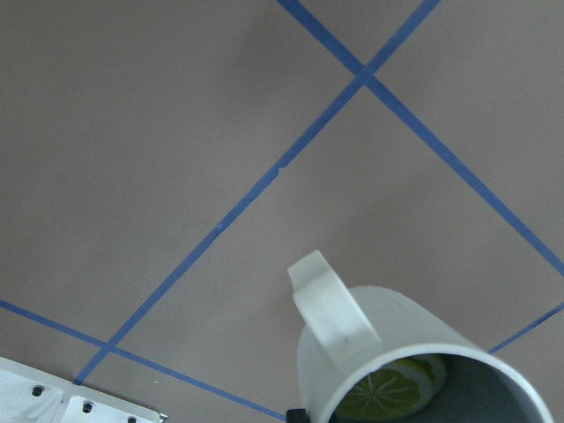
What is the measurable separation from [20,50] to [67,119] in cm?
5.4

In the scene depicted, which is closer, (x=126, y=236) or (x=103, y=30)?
(x=103, y=30)

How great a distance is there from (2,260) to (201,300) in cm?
19.1

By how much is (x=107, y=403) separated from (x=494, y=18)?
56.4 cm

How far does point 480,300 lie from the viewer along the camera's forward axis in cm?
47.3

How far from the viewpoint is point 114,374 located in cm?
48.6

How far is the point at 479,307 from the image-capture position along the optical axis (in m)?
0.48

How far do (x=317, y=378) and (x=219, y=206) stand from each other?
22.4cm

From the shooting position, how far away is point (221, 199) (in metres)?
0.37

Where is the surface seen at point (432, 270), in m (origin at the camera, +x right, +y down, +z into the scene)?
(0.160, 0.060, 0.439)

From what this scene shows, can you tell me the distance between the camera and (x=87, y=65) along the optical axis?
0.30 meters

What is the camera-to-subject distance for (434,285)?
452 mm

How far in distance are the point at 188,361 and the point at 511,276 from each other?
0.38 m

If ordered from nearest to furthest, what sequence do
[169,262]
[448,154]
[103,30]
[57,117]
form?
1. [103,30]
2. [57,117]
3. [448,154]
4. [169,262]

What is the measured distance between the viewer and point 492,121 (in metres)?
0.35

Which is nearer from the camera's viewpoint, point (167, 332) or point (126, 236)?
point (126, 236)

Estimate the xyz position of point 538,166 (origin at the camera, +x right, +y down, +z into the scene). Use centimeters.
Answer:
(23.8, -4.4, 37.9)

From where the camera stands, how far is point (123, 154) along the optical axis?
337 millimetres

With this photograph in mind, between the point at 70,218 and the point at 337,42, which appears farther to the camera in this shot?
the point at 70,218

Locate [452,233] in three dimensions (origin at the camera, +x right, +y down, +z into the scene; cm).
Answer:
(17.1, 1.9, 41.3)

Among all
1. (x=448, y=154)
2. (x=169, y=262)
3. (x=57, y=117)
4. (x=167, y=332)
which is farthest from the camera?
(x=167, y=332)

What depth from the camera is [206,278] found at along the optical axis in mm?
418

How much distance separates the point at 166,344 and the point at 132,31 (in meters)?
0.33
